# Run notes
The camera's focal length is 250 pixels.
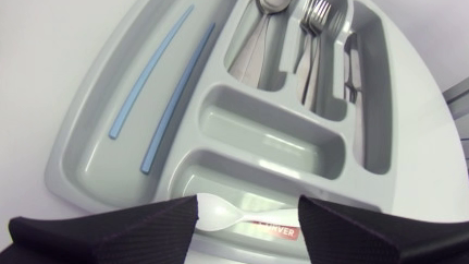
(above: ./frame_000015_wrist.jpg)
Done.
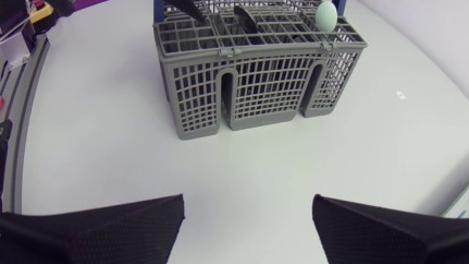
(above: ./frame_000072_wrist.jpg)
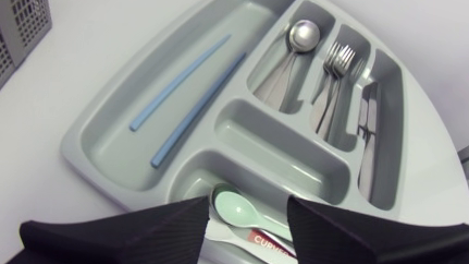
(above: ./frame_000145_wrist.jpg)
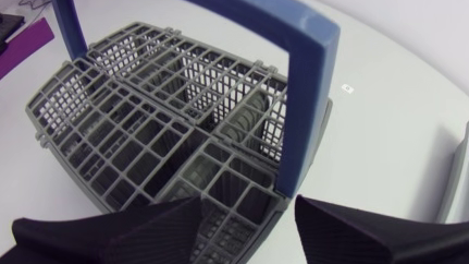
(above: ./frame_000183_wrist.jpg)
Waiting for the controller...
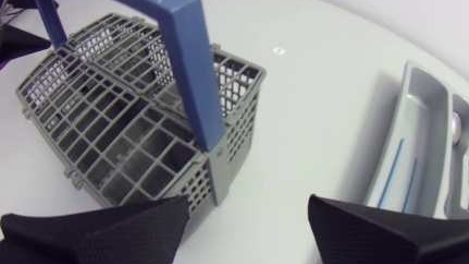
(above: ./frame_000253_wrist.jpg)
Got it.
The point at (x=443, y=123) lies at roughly 25.5 cm from the camera.
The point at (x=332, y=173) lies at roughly 26.6 cm from the camera.
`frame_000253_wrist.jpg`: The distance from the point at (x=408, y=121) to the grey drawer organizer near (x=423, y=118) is 4.1 cm.
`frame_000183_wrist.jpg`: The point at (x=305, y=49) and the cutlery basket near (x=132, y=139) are 12.3 cm apart.
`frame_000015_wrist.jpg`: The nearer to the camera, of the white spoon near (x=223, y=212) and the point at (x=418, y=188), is the white spoon near (x=223, y=212).
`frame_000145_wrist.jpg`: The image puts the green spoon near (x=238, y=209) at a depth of 18.7 cm.
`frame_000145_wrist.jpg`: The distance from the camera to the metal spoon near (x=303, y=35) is 32.1 cm.
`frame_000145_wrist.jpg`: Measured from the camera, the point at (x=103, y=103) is 17.1 cm away.
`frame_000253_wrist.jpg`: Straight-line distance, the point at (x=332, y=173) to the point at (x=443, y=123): 19.0 cm.
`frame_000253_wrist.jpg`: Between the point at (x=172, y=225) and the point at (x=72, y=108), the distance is 13.4 cm.
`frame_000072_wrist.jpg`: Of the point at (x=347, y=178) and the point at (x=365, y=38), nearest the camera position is the point at (x=347, y=178).
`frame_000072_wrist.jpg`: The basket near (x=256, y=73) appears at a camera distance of 23.3 cm.
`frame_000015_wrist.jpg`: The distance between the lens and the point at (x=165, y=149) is 19.4 cm.
